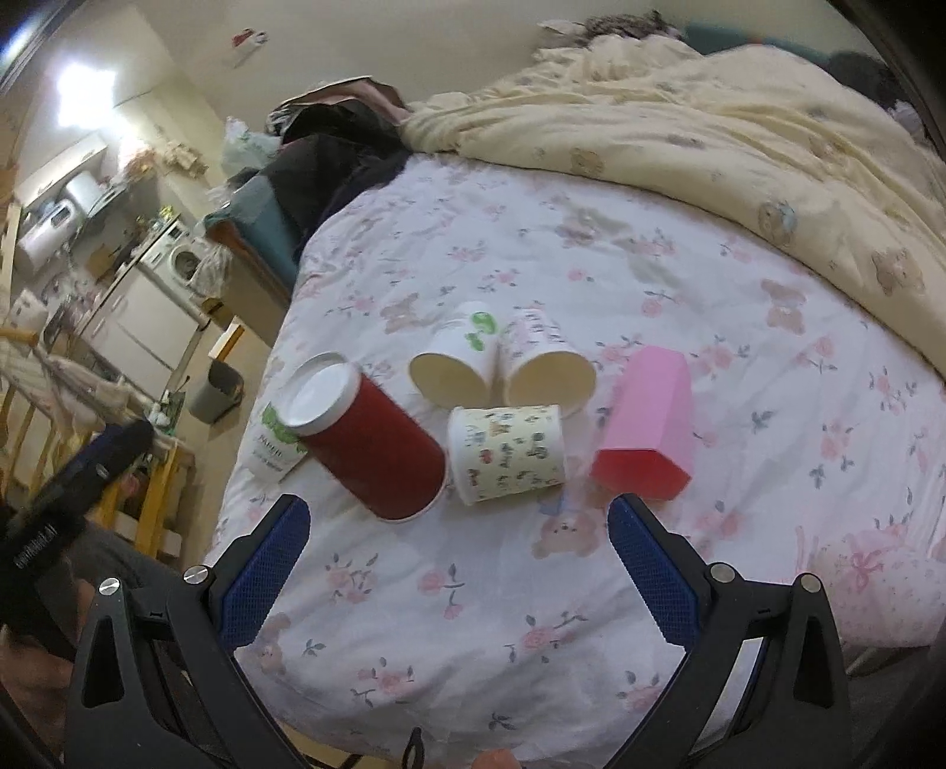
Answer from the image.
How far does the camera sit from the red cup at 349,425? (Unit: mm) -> Approximately 210 mm.
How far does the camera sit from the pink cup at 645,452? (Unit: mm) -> Approximately 181 mm.
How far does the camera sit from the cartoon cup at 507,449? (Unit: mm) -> Approximately 220 mm.
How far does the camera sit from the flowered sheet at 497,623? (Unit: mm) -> Approximately 200 mm.
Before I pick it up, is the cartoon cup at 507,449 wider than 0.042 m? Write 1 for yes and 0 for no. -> 1
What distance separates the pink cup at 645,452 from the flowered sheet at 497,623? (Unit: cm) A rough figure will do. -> Approximately 14 cm.
